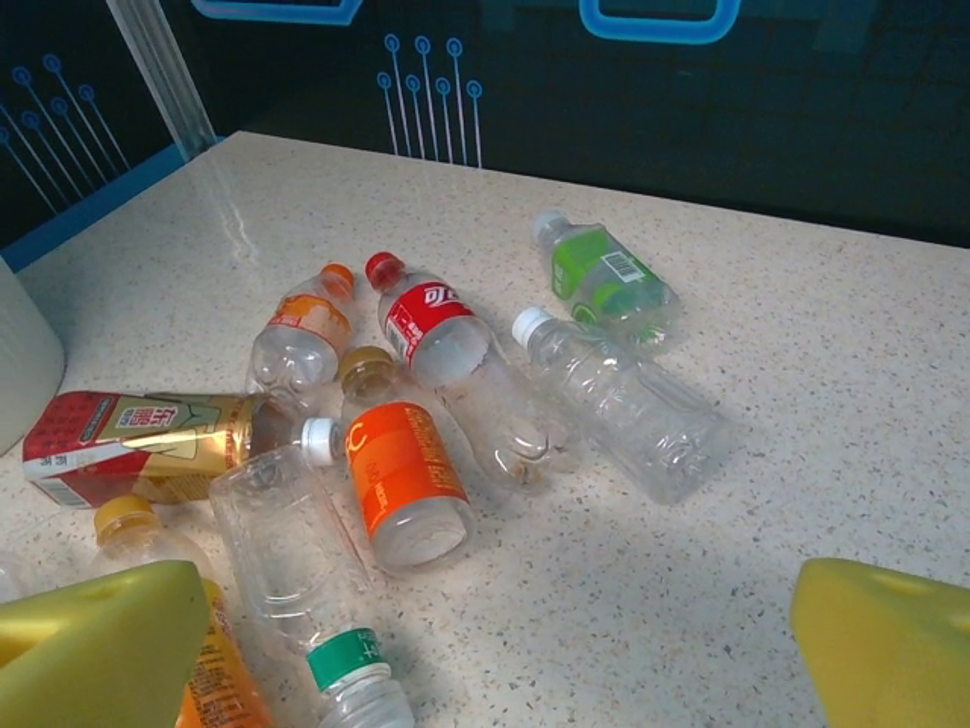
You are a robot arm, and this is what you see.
Operator: If the gripper wants to line up with the white-capped bottle near <629, 401>, which way should it move laterally?
Robot: right
Operator: To reach the red bottle near <441, 325>, does the white-capped bottle near <629, 401> need to go left or right, judging by the image?
Robot: left
Operator: Direction to move the green-capped bottle near <305, 569> so it's aligned with the gripper (right/left, image frame)?
Robot: right
Operator: In the image, does the gripper appear to the left of the orange bottle near <402, 478>? Reply YES or NO.
Robot: NO
Operator: Would a person carrying the red-and-gold bottle near <144, 440> over to the green bottle near <607, 279> have to move it toward the right or the left side of the photo?
Robot: right
Operator: To reach the orange bottle near <402, 478> in this image, which way should the green bottle near <607, 279> go vertically?
Robot: down
